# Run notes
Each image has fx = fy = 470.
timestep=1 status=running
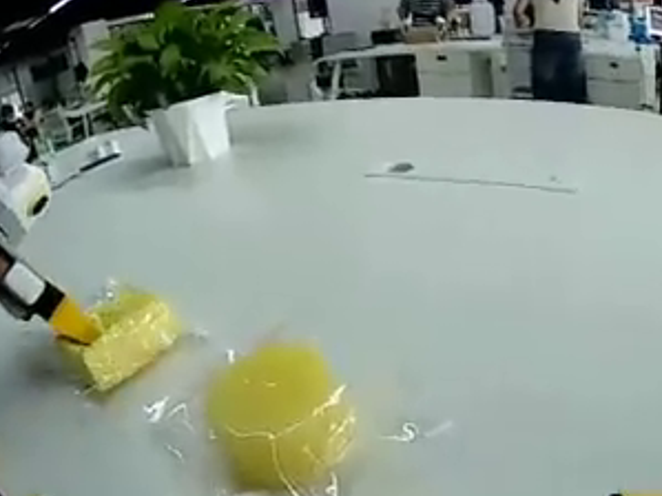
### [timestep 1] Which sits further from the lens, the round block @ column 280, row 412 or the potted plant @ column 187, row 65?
potted plant

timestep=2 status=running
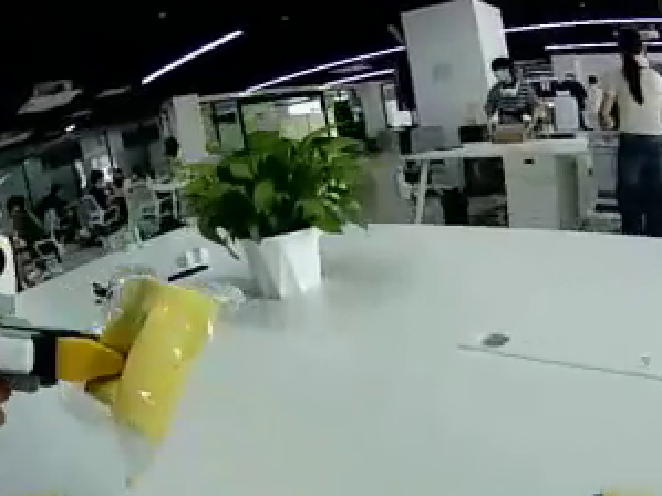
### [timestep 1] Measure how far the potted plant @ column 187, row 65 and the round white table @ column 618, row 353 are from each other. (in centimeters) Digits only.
79.6

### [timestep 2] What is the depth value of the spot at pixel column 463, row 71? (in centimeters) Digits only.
481.8

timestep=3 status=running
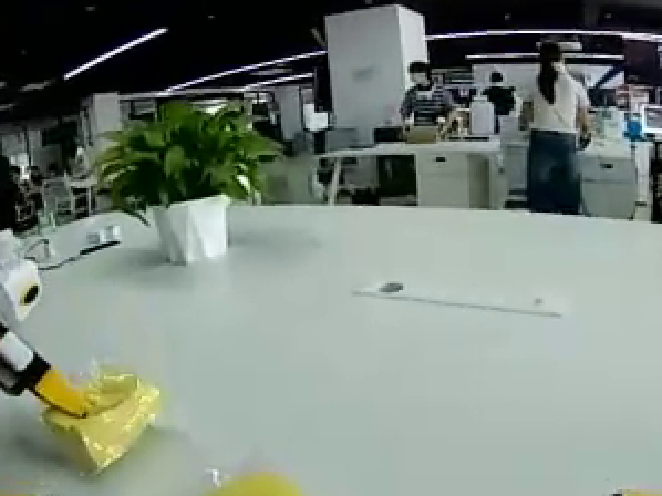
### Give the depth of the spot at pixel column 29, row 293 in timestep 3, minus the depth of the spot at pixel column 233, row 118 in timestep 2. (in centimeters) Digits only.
-532.9

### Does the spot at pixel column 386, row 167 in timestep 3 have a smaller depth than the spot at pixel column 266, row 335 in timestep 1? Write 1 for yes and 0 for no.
0

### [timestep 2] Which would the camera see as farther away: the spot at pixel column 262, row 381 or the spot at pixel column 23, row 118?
spot at pixel column 23, row 118

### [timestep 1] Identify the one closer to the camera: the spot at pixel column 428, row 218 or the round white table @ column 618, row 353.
round white table @ column 618, row 353

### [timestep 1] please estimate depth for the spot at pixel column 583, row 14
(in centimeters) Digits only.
228.0

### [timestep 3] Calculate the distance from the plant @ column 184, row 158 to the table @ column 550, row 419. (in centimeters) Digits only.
70.6

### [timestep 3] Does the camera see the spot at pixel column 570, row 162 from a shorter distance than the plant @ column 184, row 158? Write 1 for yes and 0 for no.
0

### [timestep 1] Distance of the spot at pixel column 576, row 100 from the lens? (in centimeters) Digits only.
242.6

